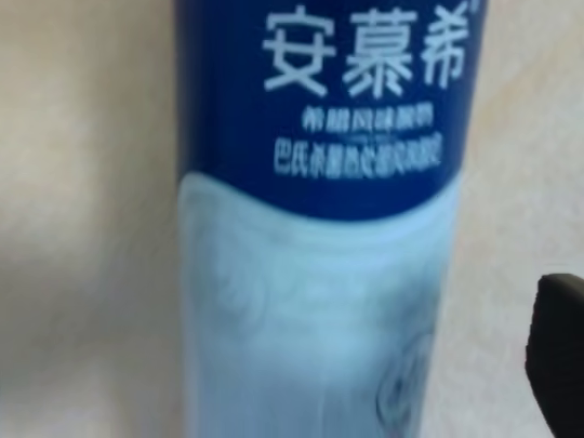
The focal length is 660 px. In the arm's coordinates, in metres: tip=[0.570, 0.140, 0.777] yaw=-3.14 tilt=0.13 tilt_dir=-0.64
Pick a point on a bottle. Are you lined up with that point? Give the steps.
Bottle: at (330, 32)
Going straight down, the gripper lands at: (261, 332)
Offset right in the image: about 0.011 m
Offset up in the image: about 0.056 m
Image right, in the arm's axes = (cos(yaw), sin(yaw)) = (cos(-3.14), sin(-3.14)) = (-1.000, -0.002)
Image up, in the arm's axes = (-sin(yaw), cos(yaw)) = (0.002, -1.000)
Move = offset right * image right + offset up * image up = 0.011 * (-1.000, -0.002) + 0.056 * (0.002, -1.000) = (-0.011, -0.056) m
New position = tip + move = (0.570, 0.140) + (-0.011, -0.056) = (0.559, 0.084) m
Length of the move = sqrt((-0.011)^2 + (-0.056)^2) = 0.057 m
Lined up (within 0.02 m)? 0.057 >= 0.02, so no
